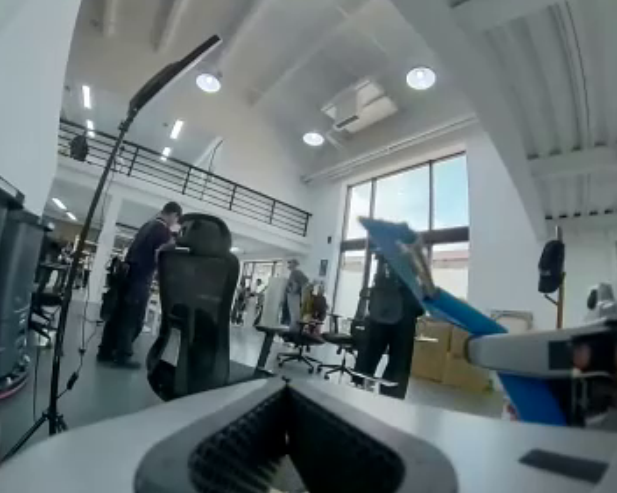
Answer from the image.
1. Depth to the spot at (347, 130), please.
672.2 cm
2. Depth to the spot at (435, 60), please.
449.6 cm
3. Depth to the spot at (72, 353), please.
177.7 cm
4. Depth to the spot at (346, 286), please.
698.5 cm
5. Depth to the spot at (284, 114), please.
670.2 cm
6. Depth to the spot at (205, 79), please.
480.8 cm
